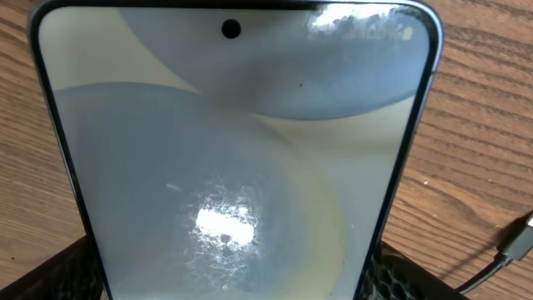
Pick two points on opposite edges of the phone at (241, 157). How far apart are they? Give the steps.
Real size ≈ 7.5 cm
Edge pixels: (62, 156), (404, 159)
Apparent size = √((404 − 62)² + (159 − 156)²) = 342 px
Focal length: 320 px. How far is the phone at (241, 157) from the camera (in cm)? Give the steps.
Depth = focal length × real size / apparent size = 320 × 7.5 / 342 = 7.0 cm
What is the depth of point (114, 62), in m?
0.062
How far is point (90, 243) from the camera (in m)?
0.084
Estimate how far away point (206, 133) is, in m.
0.068
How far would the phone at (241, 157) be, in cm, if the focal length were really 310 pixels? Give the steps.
Depth = focal length × real size / apparent size = 310 × 7.5 / 342 = 6.8 cm
